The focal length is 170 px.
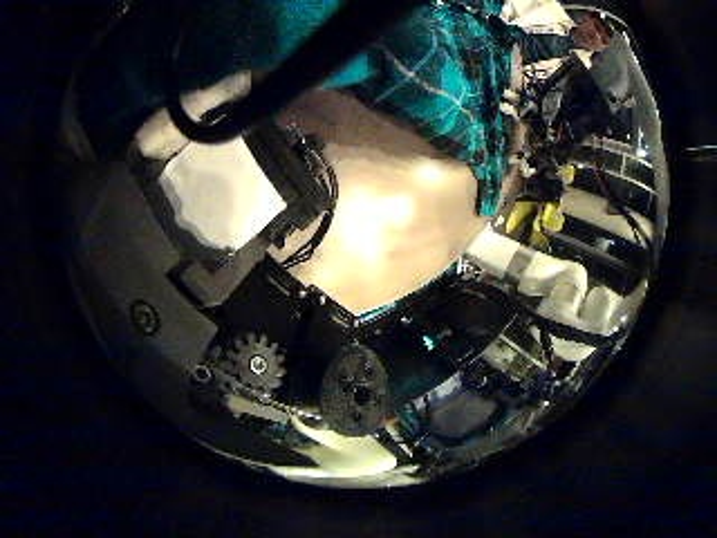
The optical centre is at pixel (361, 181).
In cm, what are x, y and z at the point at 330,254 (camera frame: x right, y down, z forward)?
(-3.2, 7.5, 16.6)

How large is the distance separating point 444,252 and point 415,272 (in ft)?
0.197

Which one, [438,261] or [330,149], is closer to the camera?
[330,149]

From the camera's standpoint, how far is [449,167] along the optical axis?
0.206 meters

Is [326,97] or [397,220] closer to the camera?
[326,97]

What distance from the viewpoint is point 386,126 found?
16.1 centimetres

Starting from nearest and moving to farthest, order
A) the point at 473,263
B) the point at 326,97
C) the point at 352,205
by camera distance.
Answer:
the point at 326,97 < the point at 352,205 < the point at 473,263

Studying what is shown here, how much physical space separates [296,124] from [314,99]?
0.084ft

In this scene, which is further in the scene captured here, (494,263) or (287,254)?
(494,263)

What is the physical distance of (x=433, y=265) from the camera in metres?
0.239

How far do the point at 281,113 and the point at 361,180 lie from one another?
9.3cm

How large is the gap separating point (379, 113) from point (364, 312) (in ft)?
0.852

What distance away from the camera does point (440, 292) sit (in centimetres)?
37.8

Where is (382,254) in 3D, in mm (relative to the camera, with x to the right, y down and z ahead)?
(25, 87, 192)

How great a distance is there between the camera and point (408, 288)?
229 mm

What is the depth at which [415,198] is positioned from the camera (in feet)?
0.633

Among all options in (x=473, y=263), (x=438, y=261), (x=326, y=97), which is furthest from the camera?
(x=473, y=263)

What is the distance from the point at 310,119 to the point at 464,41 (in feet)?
0.825

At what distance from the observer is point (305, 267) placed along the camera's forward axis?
6.23 inches

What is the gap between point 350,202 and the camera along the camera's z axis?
0.163 metres

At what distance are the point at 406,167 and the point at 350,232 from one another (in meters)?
0.091

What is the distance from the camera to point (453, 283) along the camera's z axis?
387mm

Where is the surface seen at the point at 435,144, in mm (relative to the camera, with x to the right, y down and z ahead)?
(88, -44, 188)
